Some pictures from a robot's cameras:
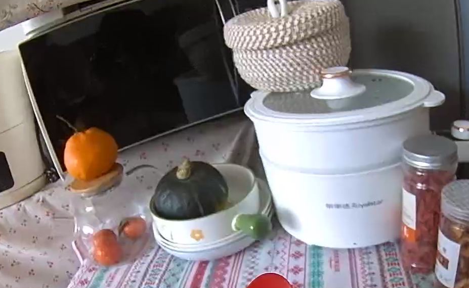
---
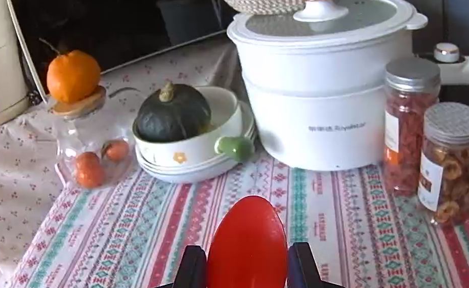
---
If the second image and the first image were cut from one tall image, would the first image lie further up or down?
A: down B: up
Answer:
B
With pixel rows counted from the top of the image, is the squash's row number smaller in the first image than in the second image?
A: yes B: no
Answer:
B
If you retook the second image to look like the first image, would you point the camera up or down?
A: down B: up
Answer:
B
